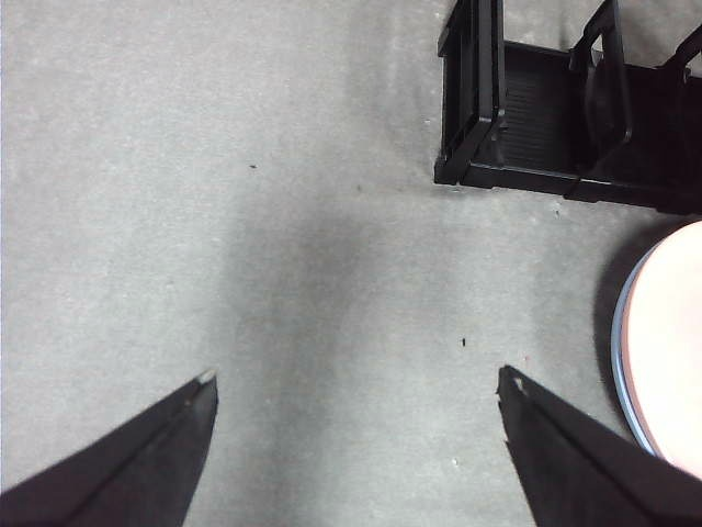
[request] Is it pixel (633, 482) or pixel (351, 371) that's farther from the camera?
[reply] That would be pixel (351, 371).
[request] From this vantage point, how far off is the rack at (516, 98)? Use cm.
[reply] I'd estimate 38.0 cm.
[request] Are the camera and the pink plate at (669, 328) separated by more than 20 cm?
[reply] yes
[request] What is the distance between the camera and pixel (246, 193)? Use cm.
[reply] That's 32.9 cm.
[request] Pixel (504, 269) — depth? Use cm.
[reply] Looks like 34.5 cm.
[request] Need depth of pixel (433, 170) from the camera. Use cm.
[reply] 35.7 cm, roughly.
[request] Work out whether pixel (507, 18) or pixel (657, 453) is the more distant one.
[reply] Pixel (507, 18) is farther.
[request] Measure the straight-line distance from the pink plate at (669, 328) to the rack at (516, 98). Use cm.
[reply] The distance is about 20.0 cm.
